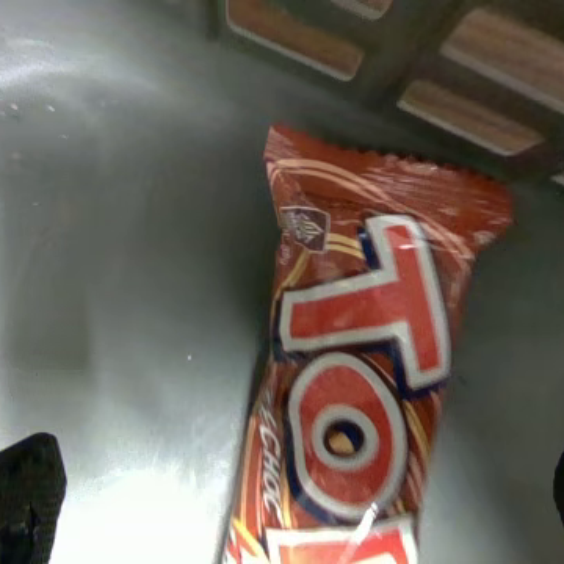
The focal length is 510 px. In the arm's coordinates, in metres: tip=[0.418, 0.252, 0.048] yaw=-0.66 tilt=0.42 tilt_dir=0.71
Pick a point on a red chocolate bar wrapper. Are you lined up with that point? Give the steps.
Red chocolate bar wrapper: pixel (356, 353)
Going straight down, the gripper lands at: (301, 451)
Offset right in the picture ≈ 0.011 m
Offset up in the picture ≈ 0.020 m
Picture right, in the arm's axes = (cos(yaw), sin(yaw)) = (cos(-0.66), sin(-0.66)) = (0.790, -0.613)
Picture up, in the arm's axes = (-sin(yaw), cos(yaw)) = (0.613, 0.790)
Move = offset right × picture right + offset up × picture up = 0.011 × (0.790, -0.613) + 0.020 × (0.613, 0.790) = (0.021, 0.009) m
Target = tip + move = (0.418, 0.252) + (0.021, 0.009) = (0.439, 0.261) m
Distance to move = √(0.021² + 0.009²) = 0.023 m
Lined up (within 0.02 m)? 0.023 ≥ 0.02, so no
